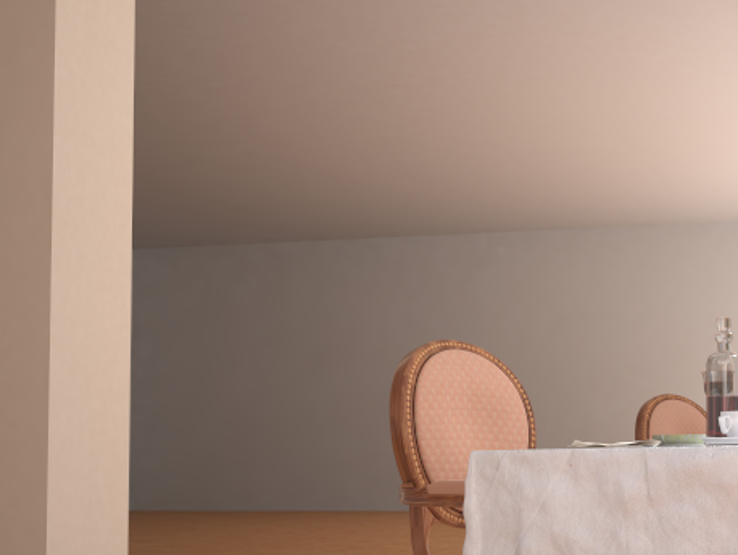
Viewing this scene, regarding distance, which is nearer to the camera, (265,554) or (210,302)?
(265,554)

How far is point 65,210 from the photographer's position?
20.1 ft

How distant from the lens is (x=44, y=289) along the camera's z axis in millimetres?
6005

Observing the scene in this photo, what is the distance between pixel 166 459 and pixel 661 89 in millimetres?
11683

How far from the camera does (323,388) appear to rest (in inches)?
836

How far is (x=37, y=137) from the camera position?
610 cm

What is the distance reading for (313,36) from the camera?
37.4ft

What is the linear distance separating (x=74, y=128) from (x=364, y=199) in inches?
473

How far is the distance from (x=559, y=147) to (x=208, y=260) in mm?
8354

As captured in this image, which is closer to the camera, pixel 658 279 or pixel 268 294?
pixel 658 279

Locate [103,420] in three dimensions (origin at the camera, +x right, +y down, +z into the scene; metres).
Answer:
(-1.14, 0.62, 6.33)

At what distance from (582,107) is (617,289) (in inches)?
272

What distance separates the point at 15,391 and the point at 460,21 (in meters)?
5.90

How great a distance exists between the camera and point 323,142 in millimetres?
15077

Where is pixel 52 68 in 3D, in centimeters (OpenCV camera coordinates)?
(-129, -85, 612)

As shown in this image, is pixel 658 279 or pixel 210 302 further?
pixel 210 302

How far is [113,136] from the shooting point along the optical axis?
6.54 meters

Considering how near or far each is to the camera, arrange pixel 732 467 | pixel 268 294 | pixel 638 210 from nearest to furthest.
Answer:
1. pixel 732 467
2. pixel 638 210
3. pixel 268 294

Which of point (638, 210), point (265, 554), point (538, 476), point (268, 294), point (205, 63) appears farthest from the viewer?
point (268, 294)

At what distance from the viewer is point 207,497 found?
21.6 metres

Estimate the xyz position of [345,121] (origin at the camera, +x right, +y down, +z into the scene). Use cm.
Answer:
(-22, -151, 1416)

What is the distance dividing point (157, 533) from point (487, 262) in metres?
7.83

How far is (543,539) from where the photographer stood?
2286 mm
